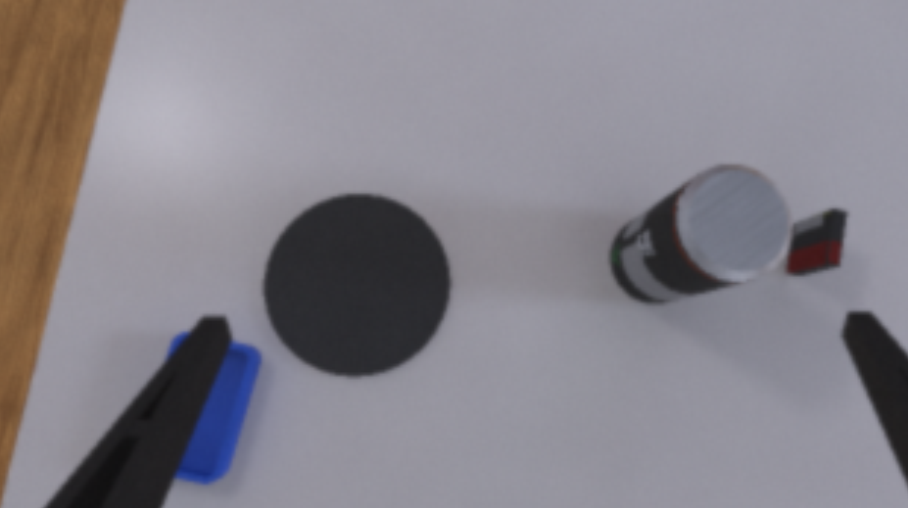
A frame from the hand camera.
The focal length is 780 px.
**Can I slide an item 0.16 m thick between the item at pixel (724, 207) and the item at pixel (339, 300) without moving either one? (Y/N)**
N

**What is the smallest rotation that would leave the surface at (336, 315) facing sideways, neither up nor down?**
Approximately 90°

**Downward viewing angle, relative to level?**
Approximately 82°

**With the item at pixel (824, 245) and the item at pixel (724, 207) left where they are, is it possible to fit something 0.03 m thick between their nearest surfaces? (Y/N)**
Y

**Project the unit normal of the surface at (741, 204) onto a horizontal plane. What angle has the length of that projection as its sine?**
Approximately 0°

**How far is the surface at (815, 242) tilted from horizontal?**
Approximately 89°

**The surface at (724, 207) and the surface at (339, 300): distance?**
Approximately 0.22 m

